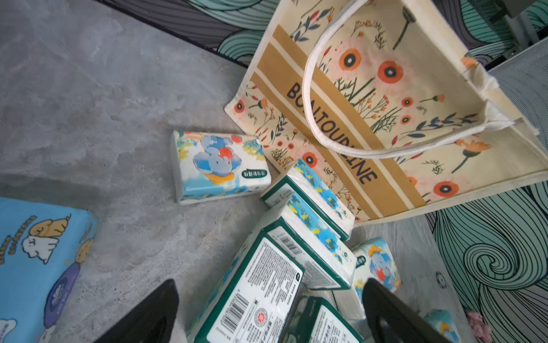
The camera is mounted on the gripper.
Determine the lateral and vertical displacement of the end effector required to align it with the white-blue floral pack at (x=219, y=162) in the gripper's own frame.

The sideways and vertical offset from the gripper's axis to the white-blue floral pack at (x=219, y=162) is 7.4 cm left and 2.4 cm down.

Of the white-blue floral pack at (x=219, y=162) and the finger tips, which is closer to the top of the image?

The white-blue floral pack at (x=219, y=162) is closer to the top edge than the finger tips.

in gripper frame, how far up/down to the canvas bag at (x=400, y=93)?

The TCP, moving up or down in the tool frame to center on the canvas bag at (x=400, y=93), needs to go 6.3 cm up.

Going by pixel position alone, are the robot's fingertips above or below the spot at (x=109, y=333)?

In the image, the robot's fingertips are above the spot at (x=109, y=333).

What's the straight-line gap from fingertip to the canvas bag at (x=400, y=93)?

Right now, the canvas bag is 27.7 cm from the gripper tips.

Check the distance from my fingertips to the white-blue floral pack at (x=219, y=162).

The separation between the fingertips and the white-blue floral pack at (x=219, y=162) measures 21.2 cm.

